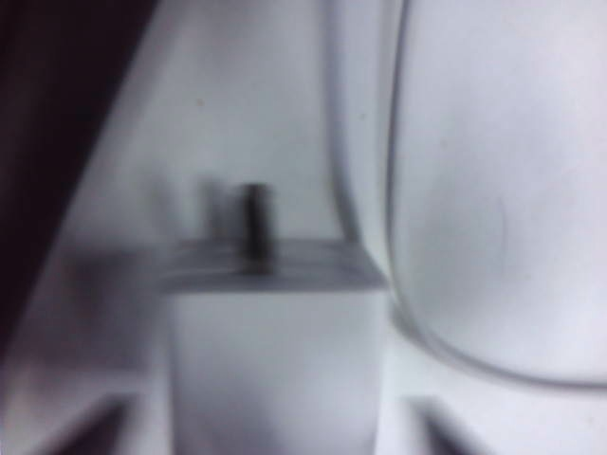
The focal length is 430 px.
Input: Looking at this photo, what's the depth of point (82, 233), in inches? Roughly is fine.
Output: 4 in
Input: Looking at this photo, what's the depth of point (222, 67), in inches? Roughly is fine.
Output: 4 in
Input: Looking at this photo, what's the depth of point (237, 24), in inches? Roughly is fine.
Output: 4 in
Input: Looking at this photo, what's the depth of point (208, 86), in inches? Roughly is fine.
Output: 4 in
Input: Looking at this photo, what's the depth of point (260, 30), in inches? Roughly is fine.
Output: 4 in
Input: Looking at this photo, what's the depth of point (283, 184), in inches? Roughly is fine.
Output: 4 in
